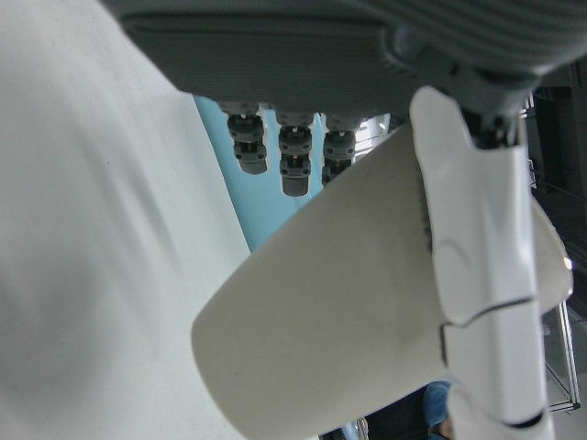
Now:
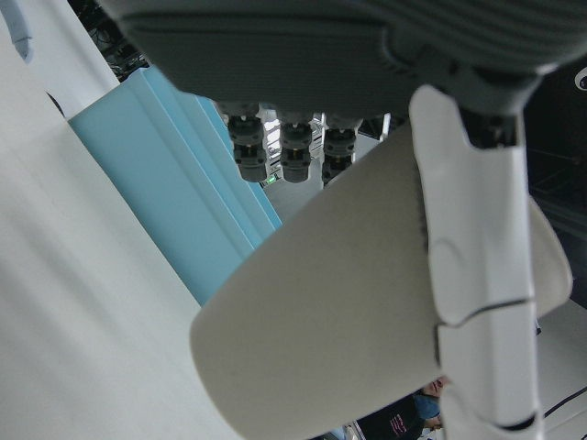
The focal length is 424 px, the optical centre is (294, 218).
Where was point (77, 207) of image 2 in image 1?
[185, 166]
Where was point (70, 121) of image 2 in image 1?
hidden
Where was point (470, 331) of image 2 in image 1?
moved
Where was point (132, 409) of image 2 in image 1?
hidden
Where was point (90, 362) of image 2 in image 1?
[175, 310]
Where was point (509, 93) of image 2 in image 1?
on the gripper
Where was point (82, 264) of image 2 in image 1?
[181, 219]
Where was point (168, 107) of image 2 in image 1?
hidden
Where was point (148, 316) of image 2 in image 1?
[222, 283]
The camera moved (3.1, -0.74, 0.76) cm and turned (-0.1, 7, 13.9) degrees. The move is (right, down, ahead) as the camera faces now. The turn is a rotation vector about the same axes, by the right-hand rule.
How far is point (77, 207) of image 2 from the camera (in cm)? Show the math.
In image 1: (185, 166)
Lens distortion: small
With the camera's turn undone = (185, 166) rotated by (0.1, -7, -13.9) degrees = (118, 198)
Shift in x = 118 − 77 = 41 px
Pixels from centre = 118 − 294 = -176 px
Depth = (focal length × move right − pixels from centre × move ahead) ÷ shift = (424 × 3.1 − (-176) × 0.76) ÷ 41 = (1314.4 − (-133.76)) ÷ 41 = 1448.16 ÷ 41 = 35.3 cm
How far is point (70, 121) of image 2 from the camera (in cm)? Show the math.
In image 1: hidden, so can't triangulate
Estimated depth ≈ 43.0 cm
